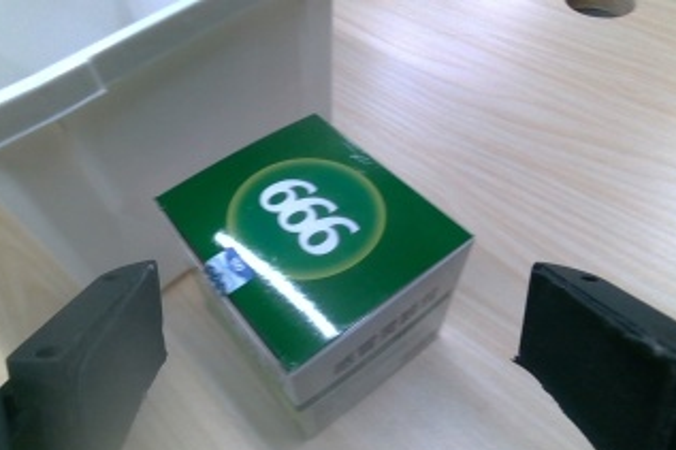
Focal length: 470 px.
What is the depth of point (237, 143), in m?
0.206
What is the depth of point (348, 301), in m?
0.139
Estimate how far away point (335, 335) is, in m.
0.133
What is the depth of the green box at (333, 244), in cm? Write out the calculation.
Real size ≈ 7.6 cm
Edges: (231, 318), (411, 189)
Size in the image = √((411 - 231)² + (318 - 189)²) = 221 px
Distance = focal length × real size / size in the image = 470 × 7.6 / 221 = 16.2 cm
